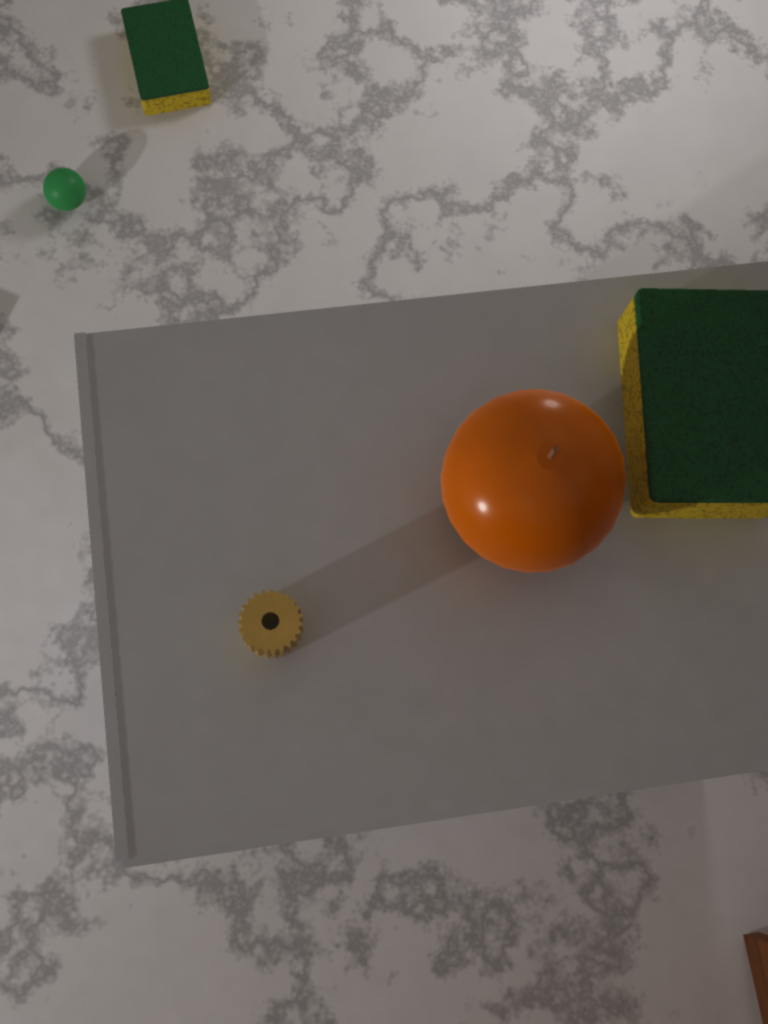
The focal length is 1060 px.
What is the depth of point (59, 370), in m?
0.990
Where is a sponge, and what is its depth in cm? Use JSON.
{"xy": [166, 56], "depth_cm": 104.2}
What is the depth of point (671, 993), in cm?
88.9
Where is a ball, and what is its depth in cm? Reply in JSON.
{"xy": [64, 189], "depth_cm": 99.5}
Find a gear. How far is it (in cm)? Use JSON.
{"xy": [266, 612], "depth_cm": 47.2}
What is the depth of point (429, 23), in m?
1.107
